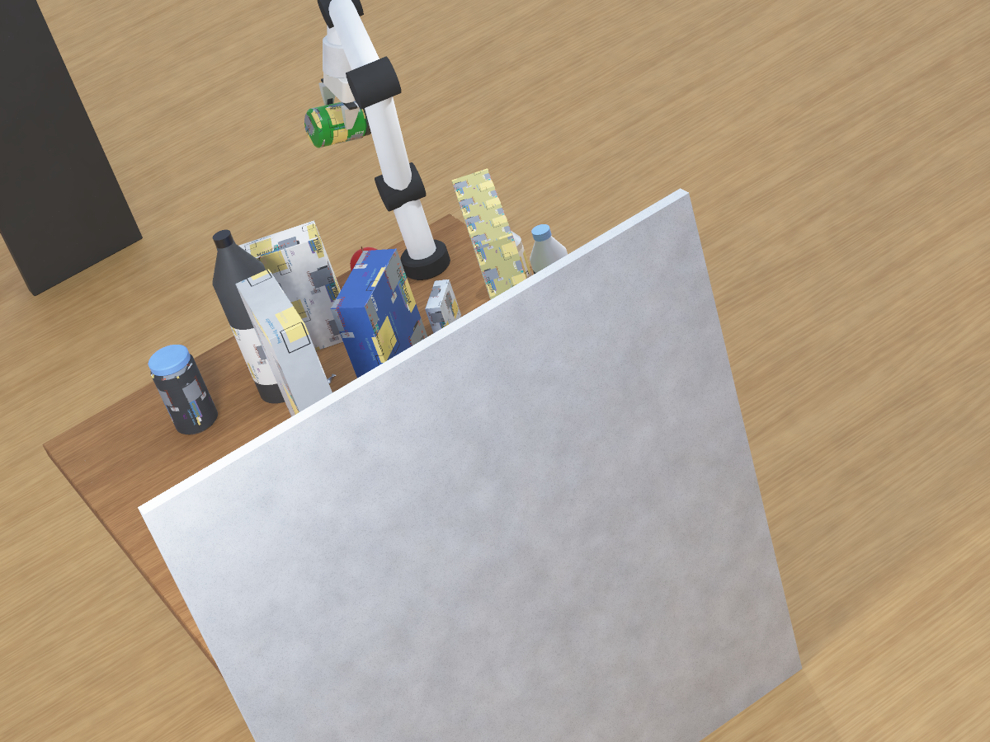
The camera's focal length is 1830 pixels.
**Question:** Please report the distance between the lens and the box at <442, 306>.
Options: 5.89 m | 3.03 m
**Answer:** 3.03 m

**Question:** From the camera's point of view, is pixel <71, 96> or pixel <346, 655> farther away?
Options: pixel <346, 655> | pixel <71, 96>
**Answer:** pixel <71, 96>

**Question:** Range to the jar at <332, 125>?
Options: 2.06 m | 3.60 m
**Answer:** 3.60 m

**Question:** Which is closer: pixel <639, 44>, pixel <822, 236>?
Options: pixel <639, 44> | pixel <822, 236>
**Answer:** pixel <822, 236>

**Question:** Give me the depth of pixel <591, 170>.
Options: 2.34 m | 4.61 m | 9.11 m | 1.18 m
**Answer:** 4.61 m

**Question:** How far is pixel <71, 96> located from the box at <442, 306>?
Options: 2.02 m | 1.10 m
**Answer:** 2.02 m

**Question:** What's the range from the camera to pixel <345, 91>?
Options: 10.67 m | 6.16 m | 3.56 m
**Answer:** 3.56 m

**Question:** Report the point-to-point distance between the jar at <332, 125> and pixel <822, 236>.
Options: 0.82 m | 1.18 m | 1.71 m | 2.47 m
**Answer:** 1.18 m

